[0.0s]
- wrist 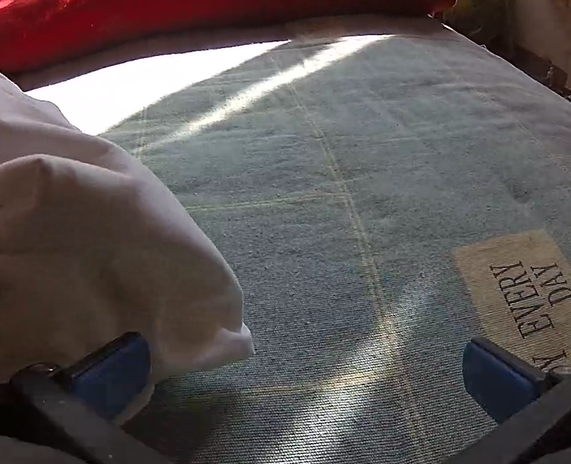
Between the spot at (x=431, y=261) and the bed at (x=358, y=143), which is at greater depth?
the bed at (x=358, y=143)
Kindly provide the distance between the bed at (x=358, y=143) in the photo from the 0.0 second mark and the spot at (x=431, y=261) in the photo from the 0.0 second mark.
5.9 inches
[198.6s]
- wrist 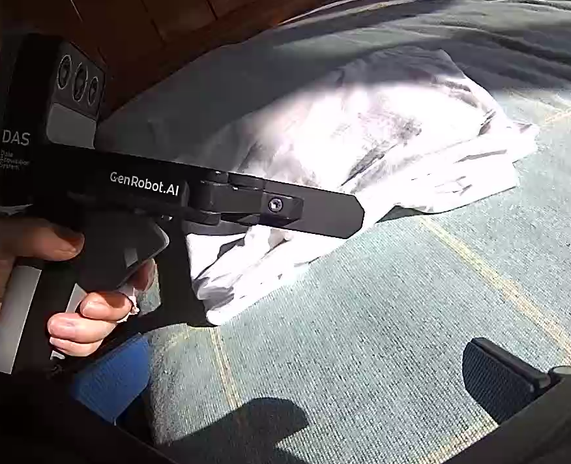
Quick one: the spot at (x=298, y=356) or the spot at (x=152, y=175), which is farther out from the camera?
the spot at (x=298, y=356)
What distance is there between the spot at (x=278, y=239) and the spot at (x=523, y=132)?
8.3 inches
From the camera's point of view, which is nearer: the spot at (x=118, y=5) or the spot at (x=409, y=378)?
the spot at (x=409, y=378)
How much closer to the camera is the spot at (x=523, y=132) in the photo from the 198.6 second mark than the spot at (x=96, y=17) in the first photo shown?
12.0 inches
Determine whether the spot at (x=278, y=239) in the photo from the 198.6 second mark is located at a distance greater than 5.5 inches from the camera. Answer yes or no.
yes
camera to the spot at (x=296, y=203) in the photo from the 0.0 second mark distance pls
13.4 inches
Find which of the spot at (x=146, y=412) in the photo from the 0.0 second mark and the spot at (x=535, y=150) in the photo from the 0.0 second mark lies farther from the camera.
the spot at (x=535, y=150) in the photo from the 0.0 second mark
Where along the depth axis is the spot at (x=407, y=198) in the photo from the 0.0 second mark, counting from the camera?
13.3 inches
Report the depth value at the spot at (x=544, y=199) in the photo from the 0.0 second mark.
12.9 inches
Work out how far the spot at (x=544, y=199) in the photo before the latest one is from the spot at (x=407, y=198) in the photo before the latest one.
4.3 inches
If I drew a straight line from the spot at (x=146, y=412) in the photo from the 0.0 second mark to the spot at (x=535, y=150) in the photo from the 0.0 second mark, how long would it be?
14.5 inches
